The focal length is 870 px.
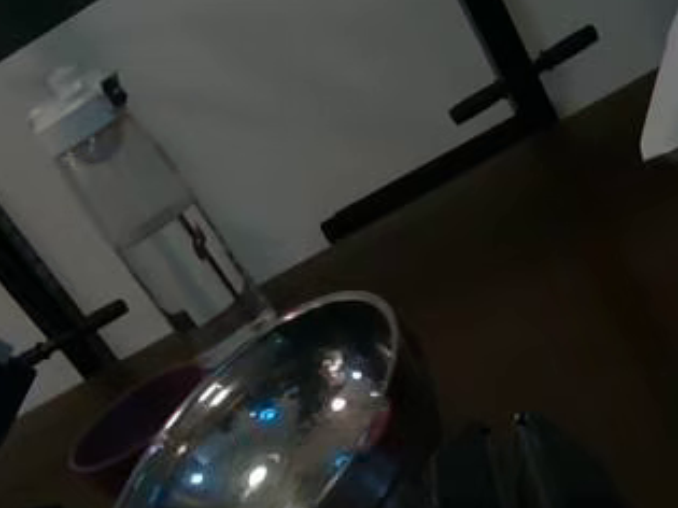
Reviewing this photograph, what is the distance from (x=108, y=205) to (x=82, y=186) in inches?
0.81

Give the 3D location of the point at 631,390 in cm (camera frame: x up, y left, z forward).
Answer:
(-6.0, -12.8, 37.1)

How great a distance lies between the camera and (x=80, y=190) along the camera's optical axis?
604 millimetres

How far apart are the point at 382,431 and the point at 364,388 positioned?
0.265ft

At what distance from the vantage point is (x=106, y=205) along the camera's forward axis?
601mm

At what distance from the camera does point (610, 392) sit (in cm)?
37.8

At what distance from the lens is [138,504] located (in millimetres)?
412

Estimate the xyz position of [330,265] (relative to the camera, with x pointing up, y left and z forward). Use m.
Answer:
(-0.011, 0.007, 0.733)

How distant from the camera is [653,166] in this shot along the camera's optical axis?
553 mm

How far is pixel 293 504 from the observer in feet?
1.232

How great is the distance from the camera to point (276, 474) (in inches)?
15.62

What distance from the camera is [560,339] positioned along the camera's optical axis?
443 mm

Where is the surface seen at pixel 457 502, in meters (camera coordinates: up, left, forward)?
(-0.024, -0.011, 0.081)

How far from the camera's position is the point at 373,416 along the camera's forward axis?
0.315 m
